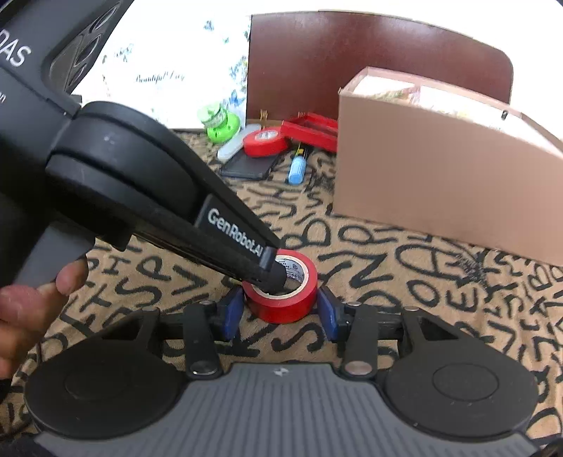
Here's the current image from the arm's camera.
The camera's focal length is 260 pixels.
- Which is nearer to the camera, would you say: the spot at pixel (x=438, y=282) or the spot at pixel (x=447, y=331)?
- The spot at pixel (x=447, y=331)
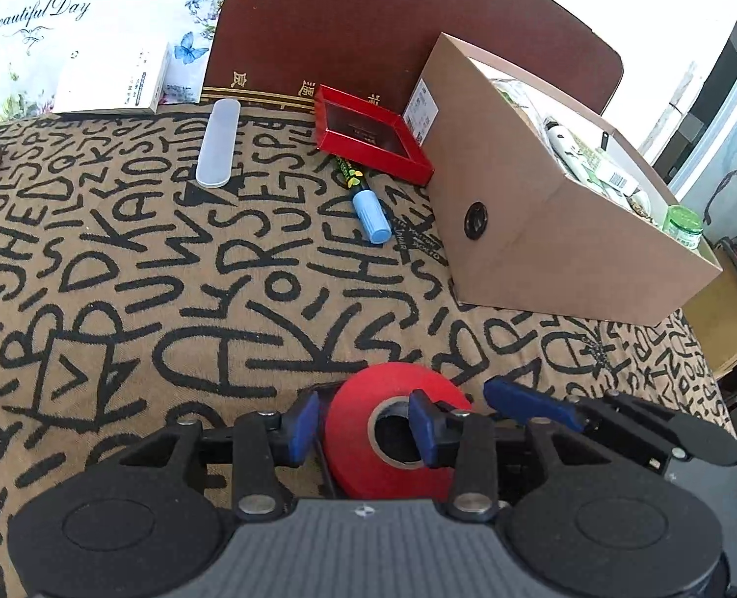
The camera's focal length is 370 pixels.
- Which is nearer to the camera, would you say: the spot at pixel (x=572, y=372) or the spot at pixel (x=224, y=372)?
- The spot at pixel (x=224, y=372)
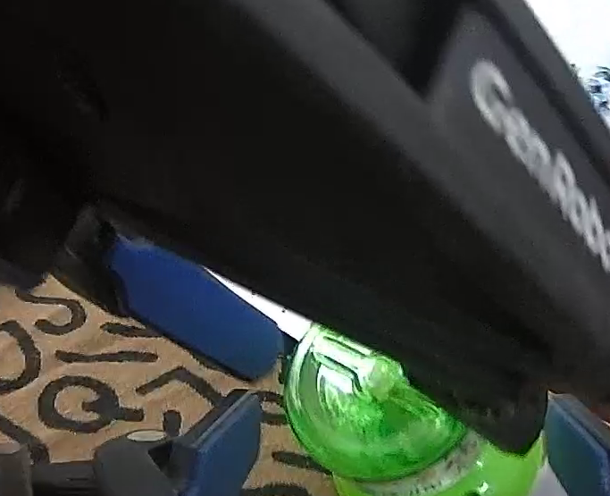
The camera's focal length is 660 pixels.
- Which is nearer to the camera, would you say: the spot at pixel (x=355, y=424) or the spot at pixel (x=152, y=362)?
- The spot at pixel (x=355, y=424)
